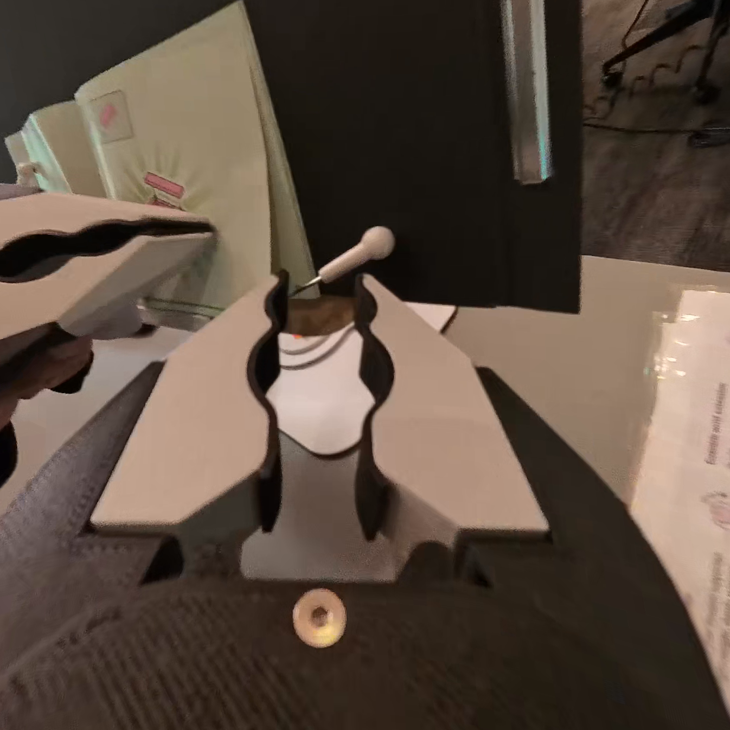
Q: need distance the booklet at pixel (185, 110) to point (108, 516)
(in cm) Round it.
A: 15 centimeters
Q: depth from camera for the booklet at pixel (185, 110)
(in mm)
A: 148 millimeters
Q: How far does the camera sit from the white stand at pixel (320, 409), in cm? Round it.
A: 32 centimeters
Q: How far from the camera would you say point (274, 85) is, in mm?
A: 126 millimeters
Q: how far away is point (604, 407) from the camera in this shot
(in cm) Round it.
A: 26 centimeters
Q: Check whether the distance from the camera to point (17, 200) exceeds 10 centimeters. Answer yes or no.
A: yes
